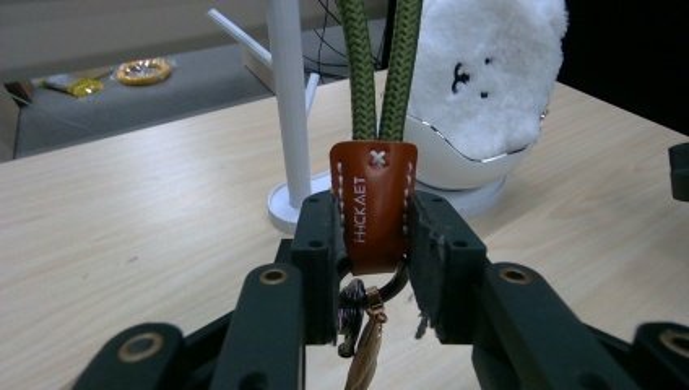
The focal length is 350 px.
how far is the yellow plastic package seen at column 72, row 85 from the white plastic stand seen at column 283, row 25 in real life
Roughly 2.158 meters.
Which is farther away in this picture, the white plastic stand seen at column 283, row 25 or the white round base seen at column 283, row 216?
The white round base.
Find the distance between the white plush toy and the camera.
Roughly 0.284 meters.
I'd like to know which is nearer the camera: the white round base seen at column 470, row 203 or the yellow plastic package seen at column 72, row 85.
The white round base.
